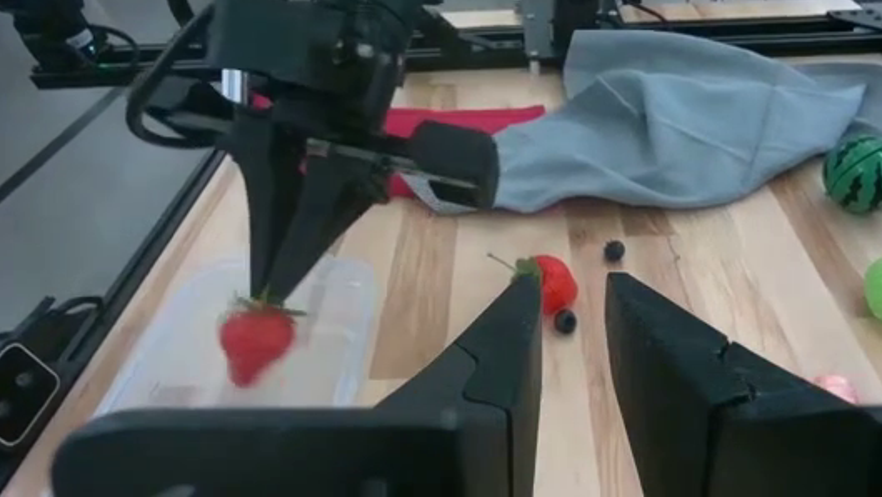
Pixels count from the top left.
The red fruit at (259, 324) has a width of three centimetres.
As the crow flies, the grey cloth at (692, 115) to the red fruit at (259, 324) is forty centimetres.
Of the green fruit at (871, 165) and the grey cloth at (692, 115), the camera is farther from the grey cloth.
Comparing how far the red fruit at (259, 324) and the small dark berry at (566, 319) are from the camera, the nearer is the red fruit.
